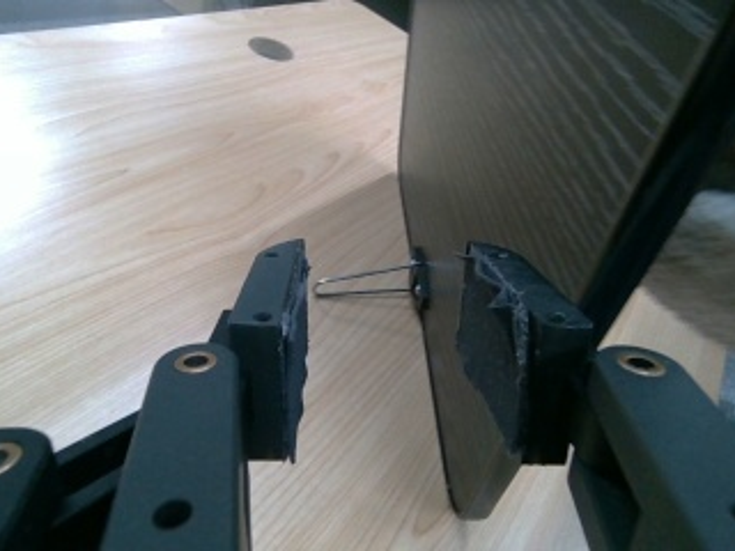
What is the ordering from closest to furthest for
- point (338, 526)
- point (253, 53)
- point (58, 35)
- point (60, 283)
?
point (338, 526) < point (60, 283) < point (58, 35) < point (253, 53)

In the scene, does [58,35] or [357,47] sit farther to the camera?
[357,47]

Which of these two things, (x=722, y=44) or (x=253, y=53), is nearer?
(x=722, y=44)

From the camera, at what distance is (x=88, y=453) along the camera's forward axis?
66 millimetres

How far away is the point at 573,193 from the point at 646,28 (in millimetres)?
39

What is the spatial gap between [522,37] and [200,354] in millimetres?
156

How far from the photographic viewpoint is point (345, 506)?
23.5cm

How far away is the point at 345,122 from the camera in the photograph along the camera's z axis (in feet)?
1.546

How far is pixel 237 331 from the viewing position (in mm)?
79

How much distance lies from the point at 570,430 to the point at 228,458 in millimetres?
54

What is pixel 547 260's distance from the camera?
0.140 metres

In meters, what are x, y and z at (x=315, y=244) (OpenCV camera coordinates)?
(-0.036, -0.022, 0.346)

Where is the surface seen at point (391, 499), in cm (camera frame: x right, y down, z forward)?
(1.2, 11.0, 24.5)

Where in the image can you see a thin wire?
[366, 281]

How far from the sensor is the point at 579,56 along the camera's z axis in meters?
0.114

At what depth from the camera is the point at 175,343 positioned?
25.9 centimetres

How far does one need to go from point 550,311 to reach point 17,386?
23.6 cm

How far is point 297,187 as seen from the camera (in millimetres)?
382
